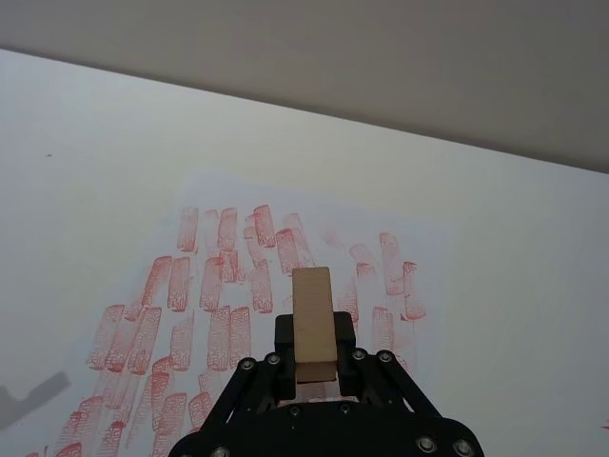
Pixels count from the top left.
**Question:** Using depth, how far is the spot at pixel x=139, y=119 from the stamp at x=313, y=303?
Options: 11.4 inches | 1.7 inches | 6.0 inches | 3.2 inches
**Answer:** 11.4 inches

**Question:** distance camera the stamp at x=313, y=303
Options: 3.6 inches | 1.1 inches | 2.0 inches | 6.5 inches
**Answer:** 6.5 inches

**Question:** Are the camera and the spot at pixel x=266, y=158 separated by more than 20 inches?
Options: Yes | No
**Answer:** No

